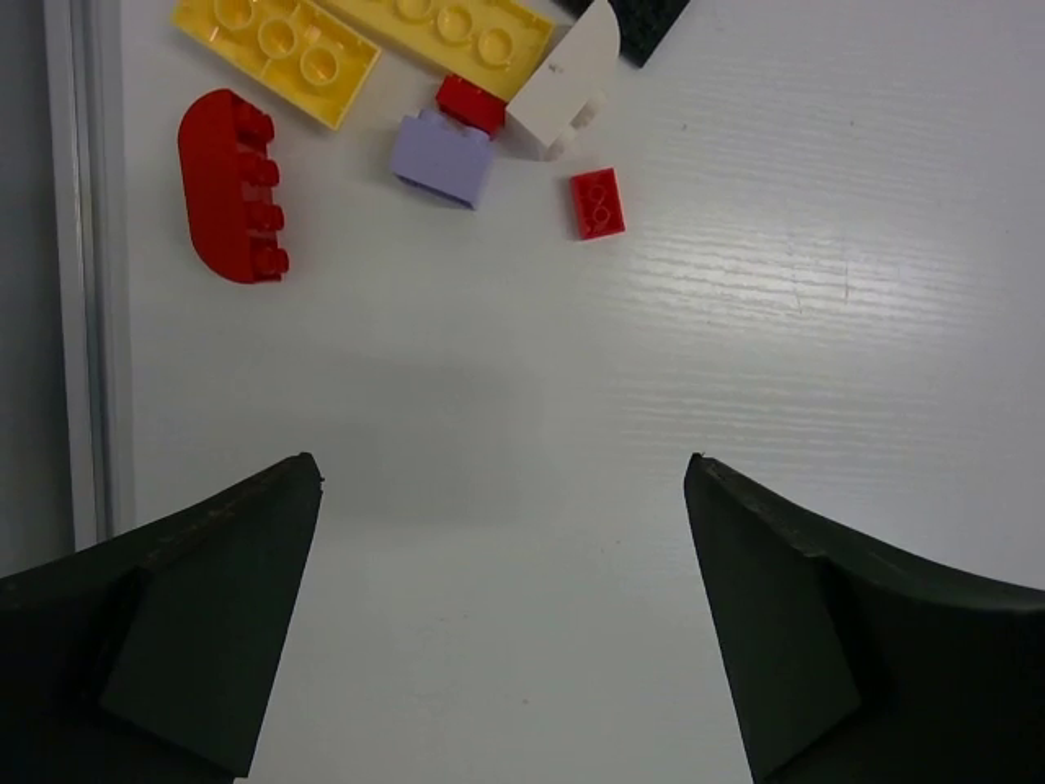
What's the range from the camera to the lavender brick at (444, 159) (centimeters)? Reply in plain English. About 21.5 cm.
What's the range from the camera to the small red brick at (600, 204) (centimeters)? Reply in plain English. About 24.1 cm.
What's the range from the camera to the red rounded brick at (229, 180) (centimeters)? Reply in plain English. About 21.2 cm.
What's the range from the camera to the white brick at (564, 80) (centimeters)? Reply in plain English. About 21.1 cm.
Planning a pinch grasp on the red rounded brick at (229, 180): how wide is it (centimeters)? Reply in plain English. It's about 3.2 cm across.
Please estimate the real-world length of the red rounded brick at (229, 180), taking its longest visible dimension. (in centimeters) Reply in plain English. close to 6.2 cm
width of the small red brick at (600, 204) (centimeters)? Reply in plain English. Probably around 1.7 cm.
